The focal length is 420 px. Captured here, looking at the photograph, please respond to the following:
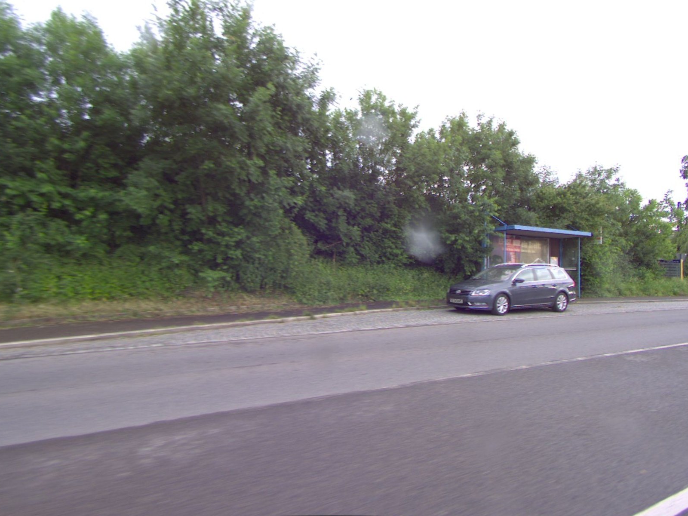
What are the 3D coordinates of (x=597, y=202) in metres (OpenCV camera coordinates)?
(11.58, -2.42, 19.69)

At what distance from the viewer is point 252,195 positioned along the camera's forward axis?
41.9 ft

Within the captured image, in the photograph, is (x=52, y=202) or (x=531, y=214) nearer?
(x=52, y=202)

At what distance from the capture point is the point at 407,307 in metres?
12.5

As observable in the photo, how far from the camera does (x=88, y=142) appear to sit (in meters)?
11.2

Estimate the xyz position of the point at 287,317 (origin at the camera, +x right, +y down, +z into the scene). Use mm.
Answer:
(-1364, 1379, 10173)

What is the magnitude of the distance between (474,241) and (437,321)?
917 cm

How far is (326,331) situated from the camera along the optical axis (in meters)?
8.25

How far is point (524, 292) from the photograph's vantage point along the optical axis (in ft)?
42.6

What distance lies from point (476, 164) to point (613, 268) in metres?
11.3

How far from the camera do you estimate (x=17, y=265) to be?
948 cm

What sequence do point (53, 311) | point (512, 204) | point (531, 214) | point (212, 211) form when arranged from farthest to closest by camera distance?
point (512, 204), point (531, 214), point (212, 211), point (53, 311)

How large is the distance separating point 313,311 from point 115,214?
6103mm

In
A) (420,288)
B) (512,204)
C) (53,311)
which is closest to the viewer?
(53,311)

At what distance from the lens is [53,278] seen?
9959mm

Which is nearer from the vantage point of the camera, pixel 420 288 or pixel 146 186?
pixel 146 186

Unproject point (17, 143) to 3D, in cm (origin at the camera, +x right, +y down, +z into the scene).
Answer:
(-781, -263, 997)

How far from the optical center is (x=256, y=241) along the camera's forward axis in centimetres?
1287

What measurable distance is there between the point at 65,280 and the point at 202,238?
3779 millimetres

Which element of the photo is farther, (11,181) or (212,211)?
(212,211)

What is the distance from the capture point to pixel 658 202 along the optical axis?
2839cm

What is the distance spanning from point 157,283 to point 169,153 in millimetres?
4082

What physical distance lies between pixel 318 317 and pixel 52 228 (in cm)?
688
